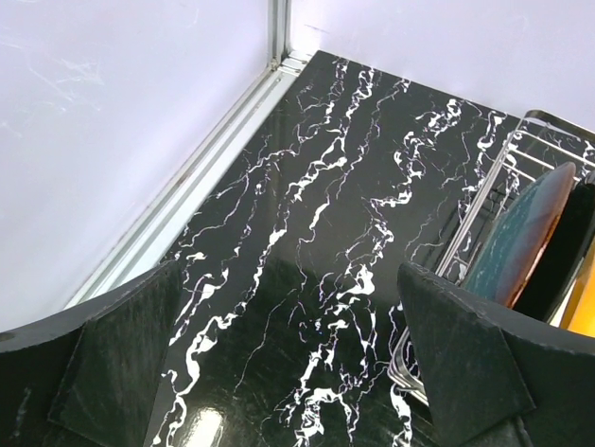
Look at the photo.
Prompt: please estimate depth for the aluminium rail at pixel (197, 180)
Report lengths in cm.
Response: 52.9 cm.

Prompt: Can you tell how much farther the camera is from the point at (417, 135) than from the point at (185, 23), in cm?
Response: 13.8 cm.

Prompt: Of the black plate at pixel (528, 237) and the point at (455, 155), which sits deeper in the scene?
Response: The point at (455, 155).

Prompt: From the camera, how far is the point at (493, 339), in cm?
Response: 8.0 cm.

